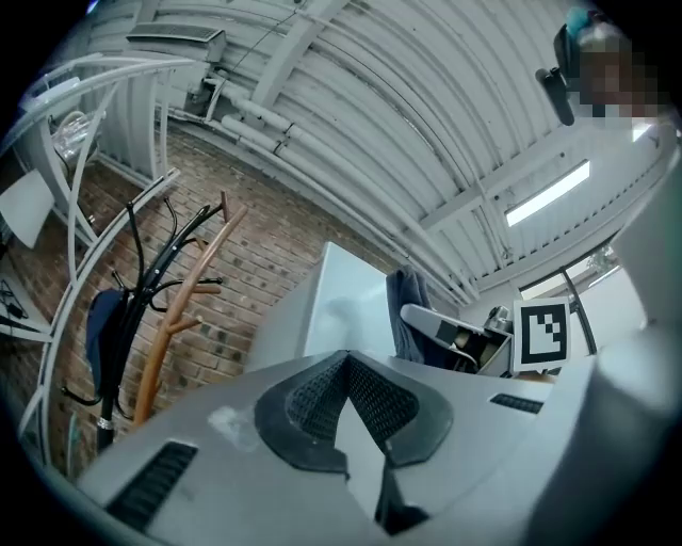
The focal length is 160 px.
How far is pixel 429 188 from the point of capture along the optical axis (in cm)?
139.6

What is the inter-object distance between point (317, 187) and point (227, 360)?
1.18 m

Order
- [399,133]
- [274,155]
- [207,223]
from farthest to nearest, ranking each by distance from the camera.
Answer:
[399,133], [274,155], [207,223]

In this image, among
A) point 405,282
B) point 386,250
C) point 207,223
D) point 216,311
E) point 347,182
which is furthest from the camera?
point 386,250

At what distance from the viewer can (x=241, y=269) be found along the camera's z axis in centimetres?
72.3

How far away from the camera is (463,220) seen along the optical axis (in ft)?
5.32

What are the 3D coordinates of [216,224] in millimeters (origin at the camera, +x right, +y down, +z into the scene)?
(-686, -260, 717)

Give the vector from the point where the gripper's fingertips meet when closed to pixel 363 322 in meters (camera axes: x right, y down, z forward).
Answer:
(0.022, 0.024, 0.135)

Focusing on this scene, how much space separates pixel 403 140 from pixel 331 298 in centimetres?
152.1

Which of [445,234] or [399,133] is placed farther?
[445,234]

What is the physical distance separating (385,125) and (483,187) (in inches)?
41.34

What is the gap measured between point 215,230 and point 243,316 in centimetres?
47.3

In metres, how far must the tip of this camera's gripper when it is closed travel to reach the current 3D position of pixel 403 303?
0.12

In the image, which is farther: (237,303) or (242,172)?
(242,172)

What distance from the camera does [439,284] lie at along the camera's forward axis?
6.643 feet

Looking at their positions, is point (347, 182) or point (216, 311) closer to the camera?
point (216, 311)

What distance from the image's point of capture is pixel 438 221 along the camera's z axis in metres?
1.47

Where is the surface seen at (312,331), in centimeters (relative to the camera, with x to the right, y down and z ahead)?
(-3.9, 7.1, 18.9)

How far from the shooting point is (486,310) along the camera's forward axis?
2.22m

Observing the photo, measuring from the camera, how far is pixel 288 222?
103.6 cm

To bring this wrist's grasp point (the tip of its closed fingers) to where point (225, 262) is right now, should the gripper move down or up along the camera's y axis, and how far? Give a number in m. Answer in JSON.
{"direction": "up", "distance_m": 0.102}

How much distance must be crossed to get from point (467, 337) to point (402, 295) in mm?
91

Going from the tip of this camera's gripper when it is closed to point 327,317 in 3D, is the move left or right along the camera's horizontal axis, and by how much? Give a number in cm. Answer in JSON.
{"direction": "left", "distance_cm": 3.1}

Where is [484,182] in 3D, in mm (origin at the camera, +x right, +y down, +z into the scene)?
(1326, -857, 1131)

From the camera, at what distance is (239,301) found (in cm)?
65.9

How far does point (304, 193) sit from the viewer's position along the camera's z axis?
1.25 meters

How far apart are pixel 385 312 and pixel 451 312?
2.67m
